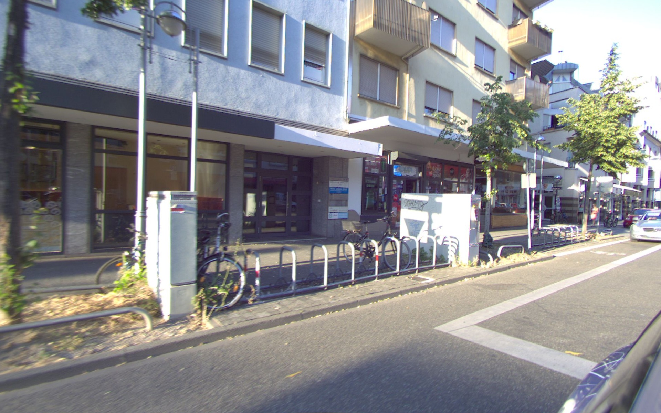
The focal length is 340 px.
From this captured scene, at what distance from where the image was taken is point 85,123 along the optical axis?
7.35 m

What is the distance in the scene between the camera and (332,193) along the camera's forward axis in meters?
11.6

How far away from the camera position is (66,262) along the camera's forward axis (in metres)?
6.62

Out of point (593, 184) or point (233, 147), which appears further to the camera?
point (593, 184)

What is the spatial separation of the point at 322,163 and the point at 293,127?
325 centimetres

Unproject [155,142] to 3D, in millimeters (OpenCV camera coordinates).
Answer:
(-6184, -2091, 12352)

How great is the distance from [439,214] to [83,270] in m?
7.62

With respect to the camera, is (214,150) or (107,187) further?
(107,187)

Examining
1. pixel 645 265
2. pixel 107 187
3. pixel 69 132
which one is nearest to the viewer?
pixel 69 132

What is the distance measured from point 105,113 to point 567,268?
34.0 ft

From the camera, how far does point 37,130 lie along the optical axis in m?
9.60

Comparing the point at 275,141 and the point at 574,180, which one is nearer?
the point at 275,141

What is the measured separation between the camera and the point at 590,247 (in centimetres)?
1200

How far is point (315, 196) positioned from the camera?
12.2 meters

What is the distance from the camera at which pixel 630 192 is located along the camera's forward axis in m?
34.3

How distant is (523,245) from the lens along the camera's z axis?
11509 mm

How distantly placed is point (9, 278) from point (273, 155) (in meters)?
8.24

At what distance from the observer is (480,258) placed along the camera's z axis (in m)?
8.23

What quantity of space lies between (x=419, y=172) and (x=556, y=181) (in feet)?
66.4

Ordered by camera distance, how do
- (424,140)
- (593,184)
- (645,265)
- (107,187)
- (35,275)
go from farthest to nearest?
(593,184), (424,140), (107,187), (645,265), (35,275)

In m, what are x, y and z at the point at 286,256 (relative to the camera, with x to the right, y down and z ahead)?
(-0.93, 1.24, 8.16)

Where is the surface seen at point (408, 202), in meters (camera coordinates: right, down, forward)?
(2.23, -0.01, 9.26)

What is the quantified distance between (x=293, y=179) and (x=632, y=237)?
51.6 ft
